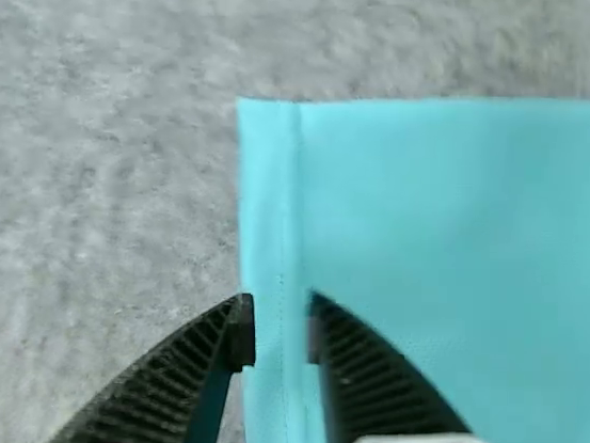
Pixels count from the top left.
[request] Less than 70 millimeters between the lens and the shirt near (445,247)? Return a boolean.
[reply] false
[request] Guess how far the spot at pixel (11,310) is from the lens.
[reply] 155 millimeters
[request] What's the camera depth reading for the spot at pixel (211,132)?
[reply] 161 millimeters
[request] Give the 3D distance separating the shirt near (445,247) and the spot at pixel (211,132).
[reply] 85 millimeters
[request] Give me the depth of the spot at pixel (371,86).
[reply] 168 millimeters
